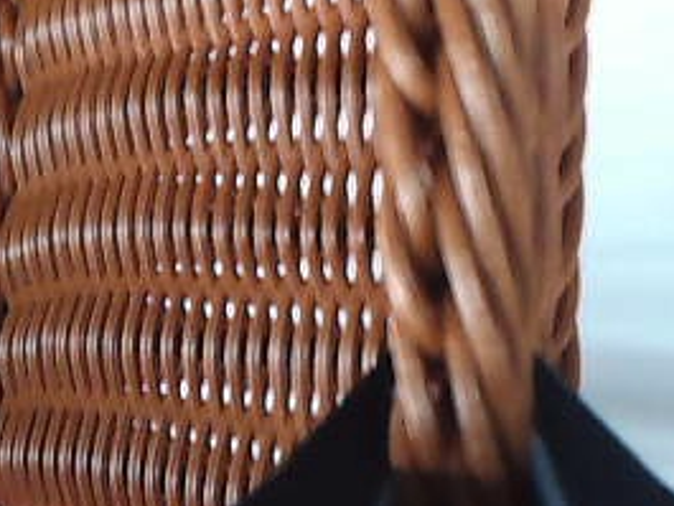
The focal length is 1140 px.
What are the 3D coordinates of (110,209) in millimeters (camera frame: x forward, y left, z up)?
(235, 45, 9)

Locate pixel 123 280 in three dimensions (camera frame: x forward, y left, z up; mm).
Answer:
(232, 41, -5)

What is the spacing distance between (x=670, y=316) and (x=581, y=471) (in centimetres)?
18.7

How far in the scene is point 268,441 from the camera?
20.3cm

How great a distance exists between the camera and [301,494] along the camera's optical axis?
0.316 feet

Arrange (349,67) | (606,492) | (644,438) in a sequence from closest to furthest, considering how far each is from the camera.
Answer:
(606,492)
(349,67)
(644,438)

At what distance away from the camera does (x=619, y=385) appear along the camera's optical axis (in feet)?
0.927

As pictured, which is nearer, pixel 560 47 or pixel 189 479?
pixel 560 47

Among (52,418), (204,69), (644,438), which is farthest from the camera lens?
(644,438)

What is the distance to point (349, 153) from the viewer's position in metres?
0.190

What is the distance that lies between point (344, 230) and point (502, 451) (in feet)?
0.295

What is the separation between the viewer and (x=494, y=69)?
10.4 centimetres

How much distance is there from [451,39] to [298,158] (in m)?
0.096

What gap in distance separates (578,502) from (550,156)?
1.47 inches

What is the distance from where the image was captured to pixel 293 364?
20.0 centimetres

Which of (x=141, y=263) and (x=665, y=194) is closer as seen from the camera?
(x=141, y=263)

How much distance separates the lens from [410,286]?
106 millimetres

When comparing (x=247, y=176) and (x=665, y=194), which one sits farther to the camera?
(x=665, y=194)

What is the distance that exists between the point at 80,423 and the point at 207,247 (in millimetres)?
52

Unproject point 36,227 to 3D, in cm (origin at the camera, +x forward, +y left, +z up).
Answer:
(25.4, 6.4, 0.6)

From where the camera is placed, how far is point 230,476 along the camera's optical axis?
0.689 ft

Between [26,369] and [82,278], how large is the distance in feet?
0.091

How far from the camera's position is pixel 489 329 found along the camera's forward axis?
0.104 meters
